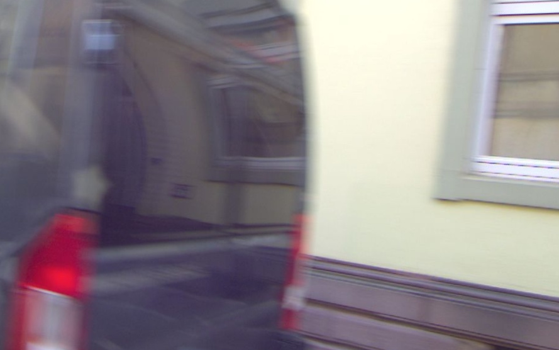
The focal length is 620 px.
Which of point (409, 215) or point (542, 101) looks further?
point (542, 101)

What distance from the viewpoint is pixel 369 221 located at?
5.33 m

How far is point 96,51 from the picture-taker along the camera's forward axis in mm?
1514

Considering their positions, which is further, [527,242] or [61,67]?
[527,242]

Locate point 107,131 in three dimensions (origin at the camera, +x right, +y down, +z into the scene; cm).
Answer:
(-46, -11, 163)

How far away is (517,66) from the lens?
576 centimetres

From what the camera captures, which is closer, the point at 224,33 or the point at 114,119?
the point at 114,119

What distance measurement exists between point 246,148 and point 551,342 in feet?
10.3

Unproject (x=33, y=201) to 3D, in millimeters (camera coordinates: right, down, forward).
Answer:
(-654, 68, 1569)

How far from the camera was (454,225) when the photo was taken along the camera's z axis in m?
5.10

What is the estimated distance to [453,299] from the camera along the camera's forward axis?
495 centimetres

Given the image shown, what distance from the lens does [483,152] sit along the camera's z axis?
525 cm

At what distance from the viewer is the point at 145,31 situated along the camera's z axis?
185 centimetres

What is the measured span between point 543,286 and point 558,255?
0.23 meters

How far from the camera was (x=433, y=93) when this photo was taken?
5.27m

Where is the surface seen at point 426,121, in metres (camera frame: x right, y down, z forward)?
(1.13, -0.41, 5.27)

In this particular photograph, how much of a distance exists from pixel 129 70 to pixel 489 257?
3871 millimetres

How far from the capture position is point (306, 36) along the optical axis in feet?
10.5

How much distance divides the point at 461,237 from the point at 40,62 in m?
4.11

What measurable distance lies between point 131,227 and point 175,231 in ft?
0.73

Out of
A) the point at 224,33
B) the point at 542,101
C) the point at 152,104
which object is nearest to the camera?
the point at 152,104

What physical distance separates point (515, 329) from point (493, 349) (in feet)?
0.85

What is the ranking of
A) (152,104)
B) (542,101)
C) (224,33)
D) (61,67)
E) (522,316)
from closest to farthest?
(61,67) < (152,104) < (224,33) < (522,316) < (542,101)
